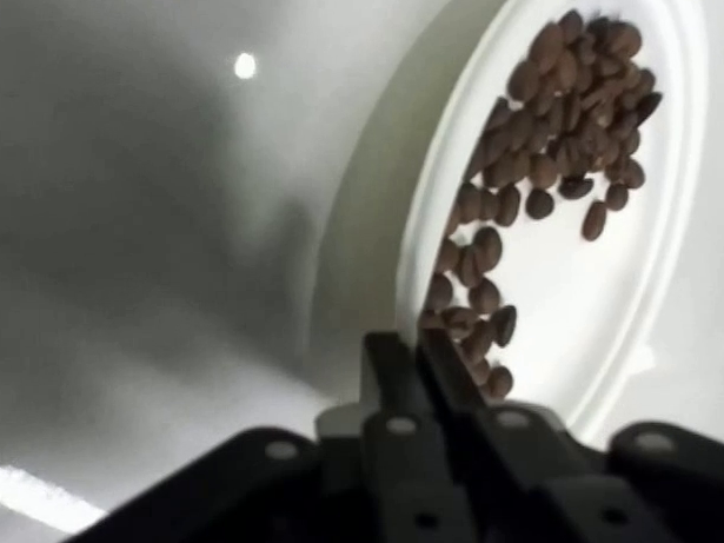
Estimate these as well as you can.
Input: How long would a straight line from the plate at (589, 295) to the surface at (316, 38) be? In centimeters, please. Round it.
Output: The distance is about 14 cm.
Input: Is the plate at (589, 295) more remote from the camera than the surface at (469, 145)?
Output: yes
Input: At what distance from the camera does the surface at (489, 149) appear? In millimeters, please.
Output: Somewhere near 188 mm.
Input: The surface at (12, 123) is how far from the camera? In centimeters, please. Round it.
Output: Somewhere near 11 cm.
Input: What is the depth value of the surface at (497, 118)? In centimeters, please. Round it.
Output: I'd estimate 19 cm.
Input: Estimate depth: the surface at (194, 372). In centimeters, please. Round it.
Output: Approximately 15 cm.
